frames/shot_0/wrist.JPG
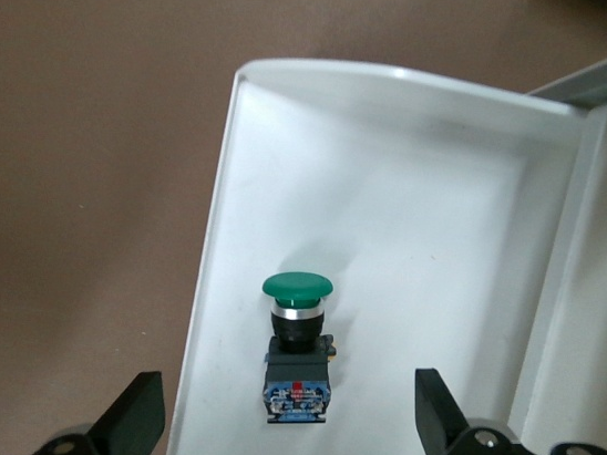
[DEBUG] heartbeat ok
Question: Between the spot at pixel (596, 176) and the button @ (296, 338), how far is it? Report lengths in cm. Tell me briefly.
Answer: Approximately 16.4 cm.

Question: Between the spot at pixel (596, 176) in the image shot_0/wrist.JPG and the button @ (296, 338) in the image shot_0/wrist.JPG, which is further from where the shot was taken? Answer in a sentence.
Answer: The button @ (296, 338) in the image shot_0/wrist.JPG is farther.

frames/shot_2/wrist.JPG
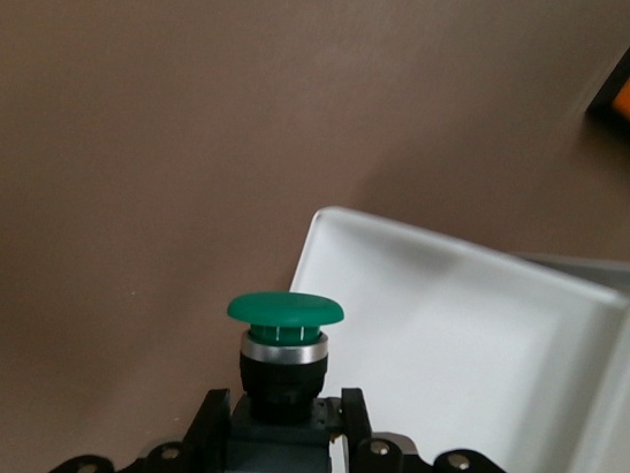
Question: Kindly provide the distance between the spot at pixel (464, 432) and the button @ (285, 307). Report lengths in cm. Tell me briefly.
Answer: About 21.7 cm.

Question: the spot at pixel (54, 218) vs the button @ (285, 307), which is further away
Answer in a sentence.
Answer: The spot at pixel (54, 218) is further away.

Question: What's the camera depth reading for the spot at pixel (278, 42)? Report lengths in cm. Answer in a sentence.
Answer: I'd say 35.1 cm.

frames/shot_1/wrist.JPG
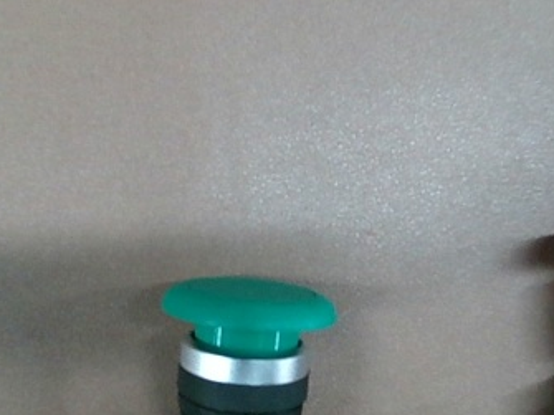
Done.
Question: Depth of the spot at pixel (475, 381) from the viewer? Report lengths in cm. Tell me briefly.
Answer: Maybe 16.1 cm.

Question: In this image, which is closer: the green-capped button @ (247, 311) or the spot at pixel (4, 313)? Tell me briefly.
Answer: Should be the green-capped button @ (247, 311).

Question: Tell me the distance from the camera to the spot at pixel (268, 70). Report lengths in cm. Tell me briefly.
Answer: About 16.1 cm from the camera.

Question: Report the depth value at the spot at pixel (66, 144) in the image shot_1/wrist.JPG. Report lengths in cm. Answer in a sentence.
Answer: The depth is 15.9 cm.

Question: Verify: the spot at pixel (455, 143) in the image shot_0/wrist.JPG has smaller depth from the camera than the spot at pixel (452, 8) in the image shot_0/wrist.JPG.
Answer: Yes.

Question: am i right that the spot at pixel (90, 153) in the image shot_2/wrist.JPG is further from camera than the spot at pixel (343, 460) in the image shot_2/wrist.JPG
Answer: Yes.

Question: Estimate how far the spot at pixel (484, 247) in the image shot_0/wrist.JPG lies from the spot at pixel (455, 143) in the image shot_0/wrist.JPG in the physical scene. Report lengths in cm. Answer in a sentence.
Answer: My estimate is 6.5 cm.

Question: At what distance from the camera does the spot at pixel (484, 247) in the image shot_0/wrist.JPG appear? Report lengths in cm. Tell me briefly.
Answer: 25.4 cm, roughly.

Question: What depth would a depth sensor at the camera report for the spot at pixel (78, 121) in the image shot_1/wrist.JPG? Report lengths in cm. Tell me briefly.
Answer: 15.9 cm or so.

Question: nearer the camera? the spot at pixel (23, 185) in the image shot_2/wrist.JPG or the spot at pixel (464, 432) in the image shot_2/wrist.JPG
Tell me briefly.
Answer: The spot at pixel (464, 432) in the image shot_2/wrist.JPG.

